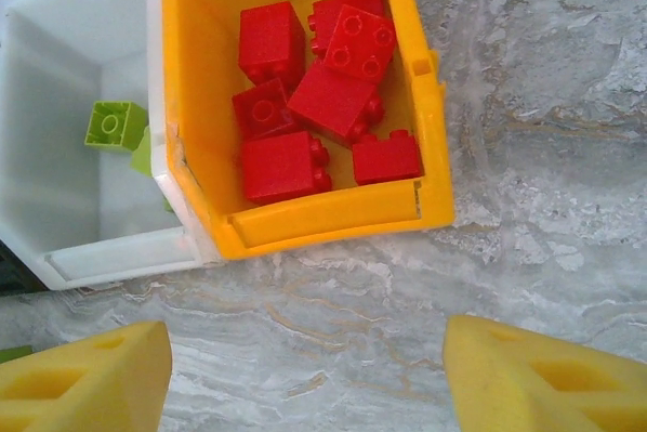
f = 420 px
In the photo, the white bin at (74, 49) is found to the left of the gripper.
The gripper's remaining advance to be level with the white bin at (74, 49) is 24.3cm.
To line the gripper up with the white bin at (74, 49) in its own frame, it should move 16.4cm to the left and 2.8cm up.
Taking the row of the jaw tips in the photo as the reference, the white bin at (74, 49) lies above it.
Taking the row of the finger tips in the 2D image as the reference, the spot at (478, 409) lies below it.
